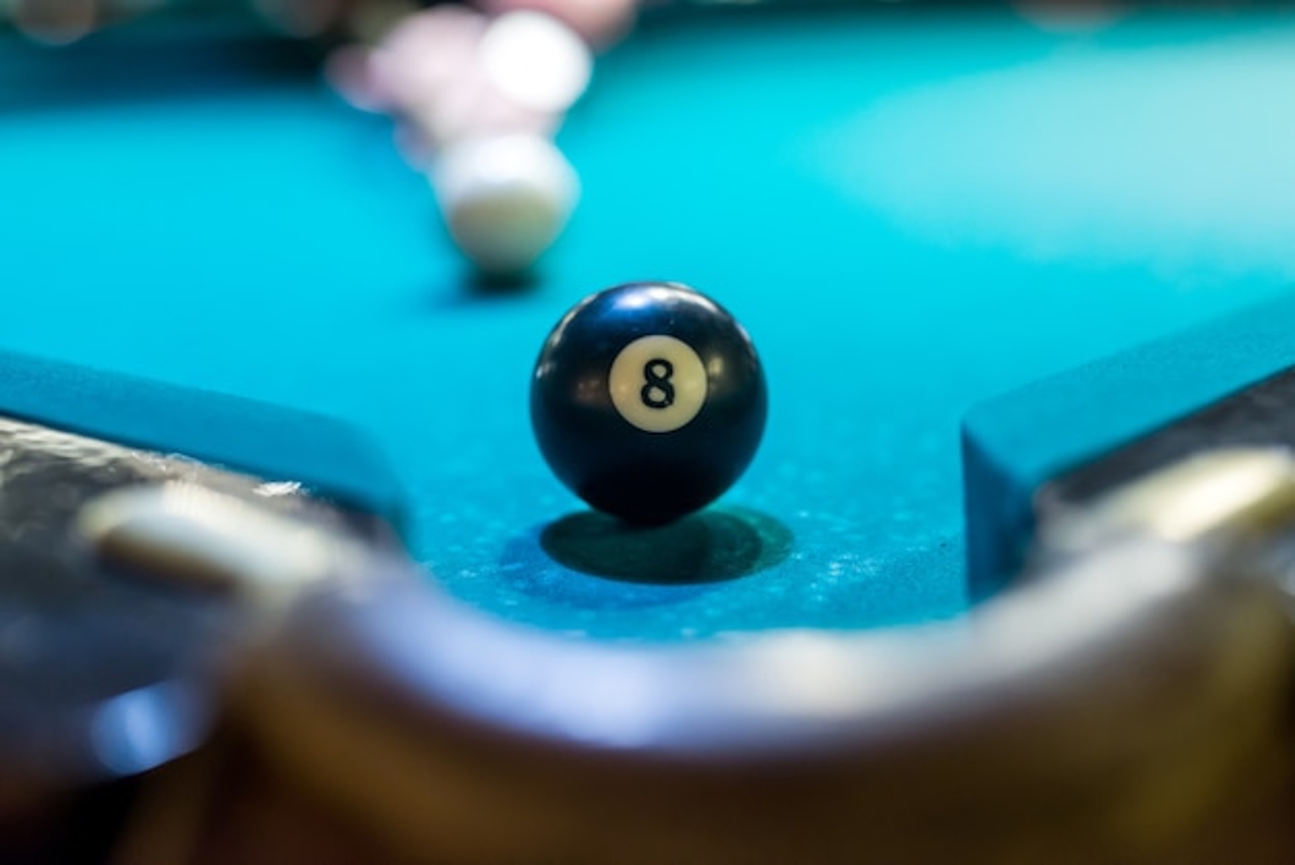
To fit around the black 8 ball seen at 648,400, the fingers should spread 57 millimetres.
The distance between the lens and the black 8 ball seen at 648,400 is 624 millimetres.
